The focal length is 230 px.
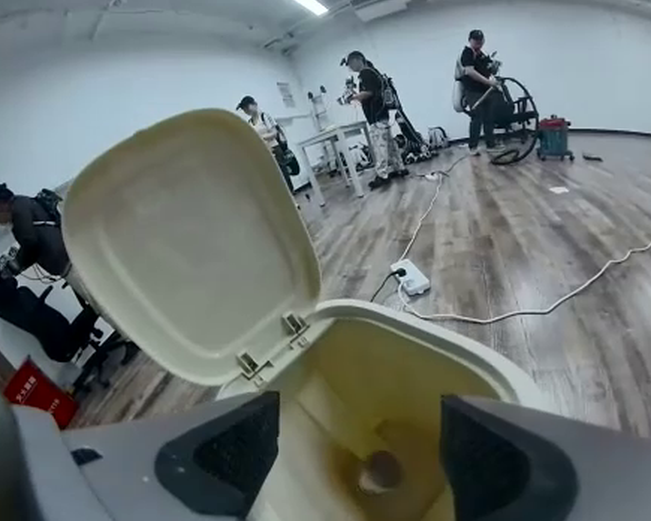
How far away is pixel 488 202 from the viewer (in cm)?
123.8

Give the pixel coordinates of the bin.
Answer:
[469, 361]

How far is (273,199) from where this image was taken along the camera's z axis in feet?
0.750

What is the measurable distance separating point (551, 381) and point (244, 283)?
2.202 ft

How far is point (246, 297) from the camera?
236mm

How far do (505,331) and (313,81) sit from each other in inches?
228.45

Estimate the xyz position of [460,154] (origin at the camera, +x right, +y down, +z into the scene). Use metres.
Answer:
(1.915, -1.602, 2.836)

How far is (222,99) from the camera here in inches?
118.68

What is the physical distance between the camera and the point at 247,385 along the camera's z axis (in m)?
0.214

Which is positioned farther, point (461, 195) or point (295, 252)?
point (461, 195)

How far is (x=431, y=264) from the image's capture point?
92.4 cm

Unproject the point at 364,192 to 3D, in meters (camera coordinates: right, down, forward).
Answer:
(0.441, -0.800, 2.572)

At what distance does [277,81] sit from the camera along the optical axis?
4.005 meters

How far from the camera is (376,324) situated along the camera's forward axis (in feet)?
0.733

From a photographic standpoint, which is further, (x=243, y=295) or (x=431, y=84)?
(x=431, y=84)

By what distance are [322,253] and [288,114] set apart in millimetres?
4158

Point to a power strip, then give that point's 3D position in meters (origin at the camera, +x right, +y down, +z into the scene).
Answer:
(409, 277), at (0.331, 0.065, 0.849)

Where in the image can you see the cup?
(382,472)

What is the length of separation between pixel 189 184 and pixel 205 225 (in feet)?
0.133

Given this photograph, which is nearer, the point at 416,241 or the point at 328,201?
the point at 416,241
